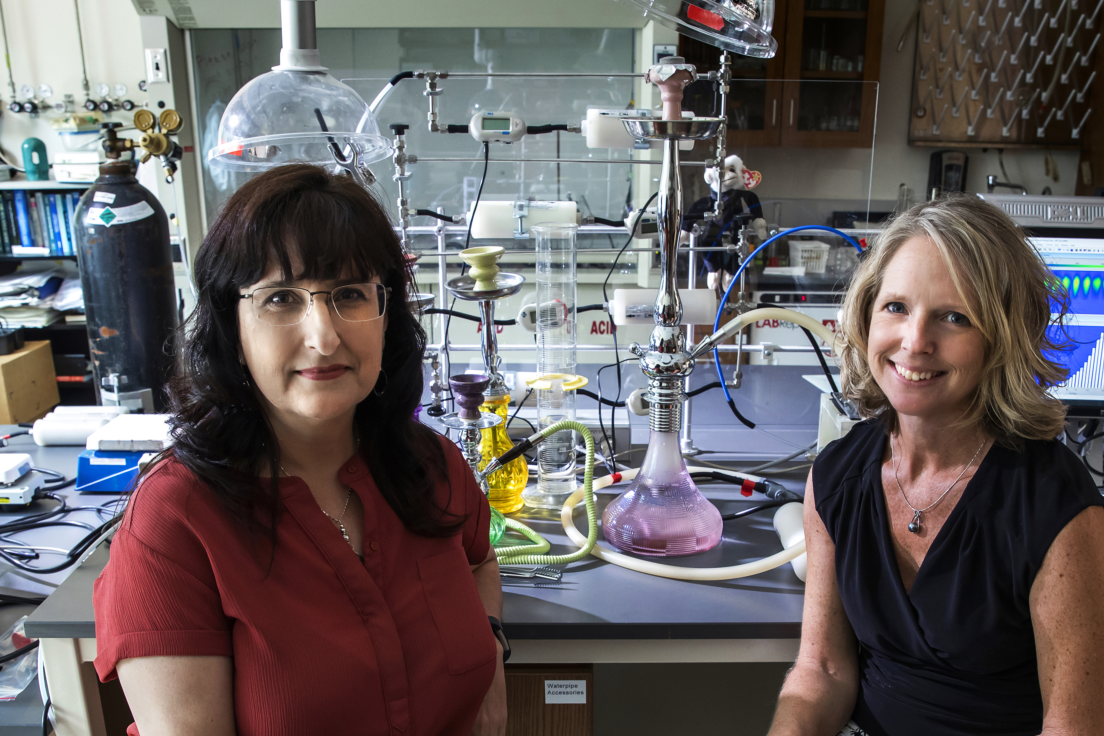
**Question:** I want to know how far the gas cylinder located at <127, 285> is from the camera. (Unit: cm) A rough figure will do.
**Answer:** about 234 cm

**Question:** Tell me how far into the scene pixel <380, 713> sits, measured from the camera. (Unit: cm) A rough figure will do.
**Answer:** about 148 cm

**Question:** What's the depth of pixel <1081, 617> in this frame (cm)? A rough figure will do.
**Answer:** about 150 cm

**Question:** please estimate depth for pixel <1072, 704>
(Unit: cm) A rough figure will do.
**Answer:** about 152 cm

